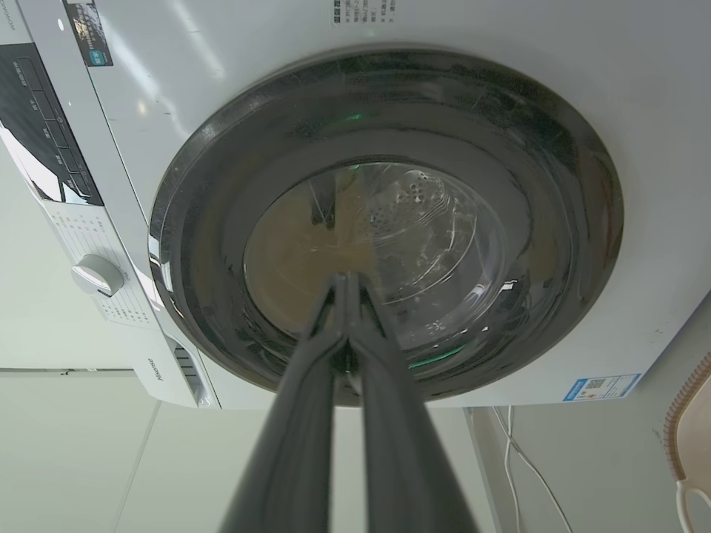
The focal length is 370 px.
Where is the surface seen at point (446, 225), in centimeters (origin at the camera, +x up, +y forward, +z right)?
(4.8, 43.1, 10.6)

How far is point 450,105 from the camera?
29.2 centimetres

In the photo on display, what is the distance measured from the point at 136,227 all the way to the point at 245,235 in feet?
0.47

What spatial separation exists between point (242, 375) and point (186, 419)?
4.037 feet

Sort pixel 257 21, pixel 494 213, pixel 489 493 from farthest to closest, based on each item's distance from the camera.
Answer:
pixel 489 493 → pixel 494 213 → pixel 257 21

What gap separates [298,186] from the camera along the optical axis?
1.167 ft

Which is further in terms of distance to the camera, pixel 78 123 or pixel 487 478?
pixel 487 478

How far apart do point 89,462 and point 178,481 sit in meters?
0.38

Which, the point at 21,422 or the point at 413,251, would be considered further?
the point at 21,422

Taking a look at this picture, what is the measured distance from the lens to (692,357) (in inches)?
20.69

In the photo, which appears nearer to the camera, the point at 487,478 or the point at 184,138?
the point at 184,138

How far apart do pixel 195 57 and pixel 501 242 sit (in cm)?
34.3

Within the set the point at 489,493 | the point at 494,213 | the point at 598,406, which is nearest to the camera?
the point at 494,213

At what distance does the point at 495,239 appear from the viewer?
408 mm

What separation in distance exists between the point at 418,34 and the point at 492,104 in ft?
0.26

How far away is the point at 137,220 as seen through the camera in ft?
1.33

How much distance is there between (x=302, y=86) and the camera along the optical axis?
28.4 cm

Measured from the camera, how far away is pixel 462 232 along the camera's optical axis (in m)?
0.43

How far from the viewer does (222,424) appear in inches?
57.91

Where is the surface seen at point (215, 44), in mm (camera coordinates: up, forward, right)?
(178, 285, -112)

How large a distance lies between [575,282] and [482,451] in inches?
45.88

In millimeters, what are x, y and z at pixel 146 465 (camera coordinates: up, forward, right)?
(-762, 1362, -801)

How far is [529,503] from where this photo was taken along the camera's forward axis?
1.02m
